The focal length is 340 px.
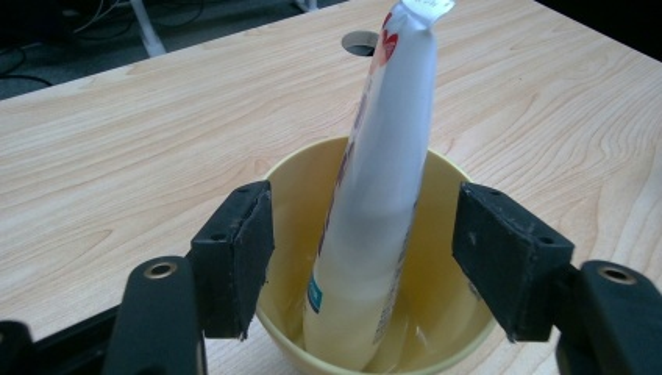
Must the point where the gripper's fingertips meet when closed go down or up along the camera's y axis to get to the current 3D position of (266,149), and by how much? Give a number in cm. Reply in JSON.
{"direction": "up", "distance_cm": 3.7}

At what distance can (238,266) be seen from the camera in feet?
0.23

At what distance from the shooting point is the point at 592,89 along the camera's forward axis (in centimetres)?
32.4

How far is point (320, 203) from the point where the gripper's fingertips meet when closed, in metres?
0.04

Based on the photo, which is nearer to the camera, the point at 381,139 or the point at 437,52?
the point at 381,139

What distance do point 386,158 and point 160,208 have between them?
0.20 meters

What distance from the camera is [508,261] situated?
2.94 inches

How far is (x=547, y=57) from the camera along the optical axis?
355mm

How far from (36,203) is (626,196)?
416 mm

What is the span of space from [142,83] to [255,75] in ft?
0.33

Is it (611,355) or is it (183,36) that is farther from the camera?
(183,36)

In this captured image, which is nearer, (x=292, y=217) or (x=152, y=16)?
(x=292, y=217)

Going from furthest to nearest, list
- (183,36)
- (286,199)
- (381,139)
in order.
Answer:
(183,36) → (286,199) → (381,139)

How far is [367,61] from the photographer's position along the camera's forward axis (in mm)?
336

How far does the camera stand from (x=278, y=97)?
0.30 m

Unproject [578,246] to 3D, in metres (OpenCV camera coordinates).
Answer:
(0.163, 0.038, 0.222)

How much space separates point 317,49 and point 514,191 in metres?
0.23

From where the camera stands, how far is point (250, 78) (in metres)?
0.31

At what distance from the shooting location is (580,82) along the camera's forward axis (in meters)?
0.33

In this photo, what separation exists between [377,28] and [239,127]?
204 millimetres

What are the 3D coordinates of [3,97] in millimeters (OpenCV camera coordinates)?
(-1178, -325, 1213)

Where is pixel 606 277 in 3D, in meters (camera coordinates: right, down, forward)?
(0.051, 0.016, 0.062)

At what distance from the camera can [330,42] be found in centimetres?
35.3

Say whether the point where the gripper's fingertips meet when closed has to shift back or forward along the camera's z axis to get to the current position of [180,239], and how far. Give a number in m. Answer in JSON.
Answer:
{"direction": "forward", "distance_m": 0.100}

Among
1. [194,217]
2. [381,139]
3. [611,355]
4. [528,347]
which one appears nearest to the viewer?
[611,355]

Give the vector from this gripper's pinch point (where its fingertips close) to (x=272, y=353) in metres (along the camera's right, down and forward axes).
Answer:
(-0.040, 0.080, 0.064)

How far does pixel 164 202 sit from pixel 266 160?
76 mm
